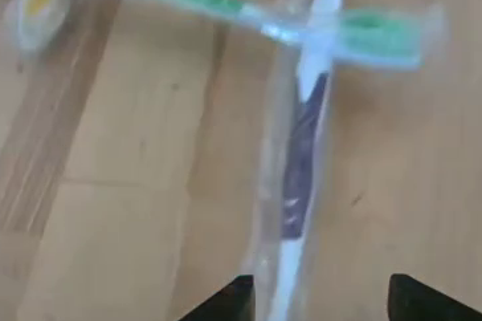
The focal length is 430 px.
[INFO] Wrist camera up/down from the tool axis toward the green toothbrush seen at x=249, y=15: Up.
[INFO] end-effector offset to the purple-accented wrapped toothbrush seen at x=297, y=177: 5 millimetres to the left, 19 millimetres up, 44 millimetres forward.
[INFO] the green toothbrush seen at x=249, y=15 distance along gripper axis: 70 millimetres.
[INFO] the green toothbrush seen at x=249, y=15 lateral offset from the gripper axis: 22 millimetres to the left.
